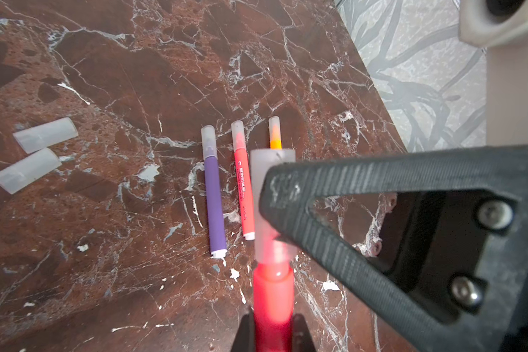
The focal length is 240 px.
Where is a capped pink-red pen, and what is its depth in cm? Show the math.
Pixel: (244, 194)
Opposite edges: (237, 121), (250, 240)
Size in the image = √((250 − 237)² + (240 − 121)²) = 120 px
Actual size ≈ 13.6 cm
Depth = focal length × actual size ÷ size in the image = 240 × 13.6 ÷ 120 = 27.2 cm
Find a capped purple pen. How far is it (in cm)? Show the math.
Pixel: (213, 197)
Opposite edges: (208, 125), (219, 258)
Size in the image = √((219 − 208)² + (258 − 125)²) = 133 px
Actual size ≈ 13.6 cm
Depth = focal length × actual size ÷ size in the image = 240 × 13.6 ÷ 133 = 24.5 cm
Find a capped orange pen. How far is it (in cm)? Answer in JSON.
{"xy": [275, 136], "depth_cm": 32.6}
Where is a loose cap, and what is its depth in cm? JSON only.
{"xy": [45, 134], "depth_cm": 18.6}
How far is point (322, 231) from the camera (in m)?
0.072
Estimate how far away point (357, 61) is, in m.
0.587
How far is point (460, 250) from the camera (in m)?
0.070
